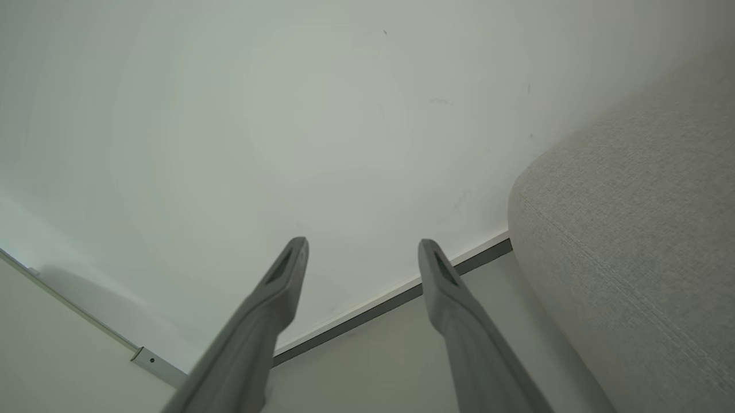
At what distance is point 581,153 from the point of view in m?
0.319

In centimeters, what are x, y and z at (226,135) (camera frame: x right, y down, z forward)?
(-30.2, -20.1, 60.1)

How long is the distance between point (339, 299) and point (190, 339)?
21.87 inches

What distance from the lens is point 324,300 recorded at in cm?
83.1

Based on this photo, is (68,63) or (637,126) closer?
(637,126)

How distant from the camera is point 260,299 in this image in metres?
0.080

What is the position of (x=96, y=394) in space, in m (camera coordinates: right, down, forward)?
(-0.658, 0.405, 0.644)

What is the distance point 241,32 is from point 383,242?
0.529m

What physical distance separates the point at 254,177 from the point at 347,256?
29.9 cm

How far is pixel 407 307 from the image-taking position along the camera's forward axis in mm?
812

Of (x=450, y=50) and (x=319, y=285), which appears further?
(x=319, y=285)

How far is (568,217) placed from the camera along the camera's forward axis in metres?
0.289

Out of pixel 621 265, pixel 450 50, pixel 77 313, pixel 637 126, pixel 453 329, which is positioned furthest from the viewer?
pixel 77 313

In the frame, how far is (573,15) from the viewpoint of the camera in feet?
1.565

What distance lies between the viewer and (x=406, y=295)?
2.661 feet

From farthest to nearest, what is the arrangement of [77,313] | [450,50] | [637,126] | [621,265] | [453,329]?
1. [77,313]
2. [450,50]
3. [637,126]
4. [621,265]
5. [453,329]

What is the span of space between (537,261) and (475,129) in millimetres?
347

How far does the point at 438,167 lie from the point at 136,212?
0.752 meters

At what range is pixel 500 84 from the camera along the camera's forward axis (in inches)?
21.22

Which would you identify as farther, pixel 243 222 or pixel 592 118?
pixel 243 222

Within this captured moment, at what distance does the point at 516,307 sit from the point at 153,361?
0.975m

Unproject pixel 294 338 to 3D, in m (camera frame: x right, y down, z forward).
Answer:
(-0.239, 0.360, 0.915)

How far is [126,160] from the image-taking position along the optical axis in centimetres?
63.1
